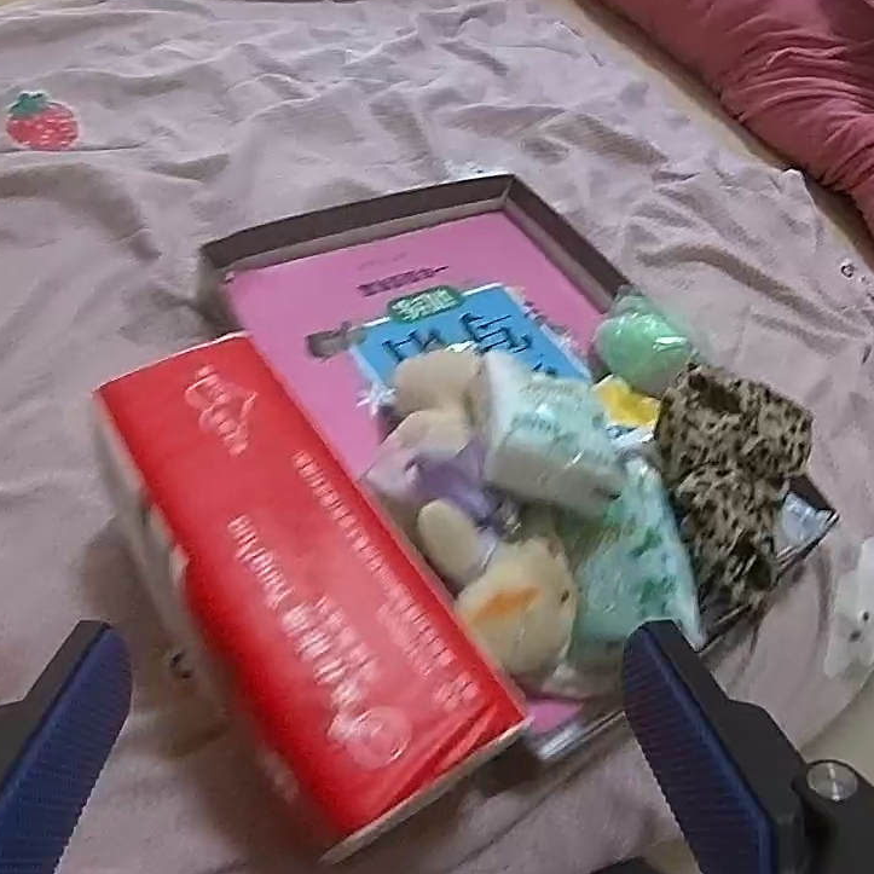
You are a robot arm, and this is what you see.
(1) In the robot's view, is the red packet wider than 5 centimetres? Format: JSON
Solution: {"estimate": true}
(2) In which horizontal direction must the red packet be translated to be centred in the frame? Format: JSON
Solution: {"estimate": "right"}
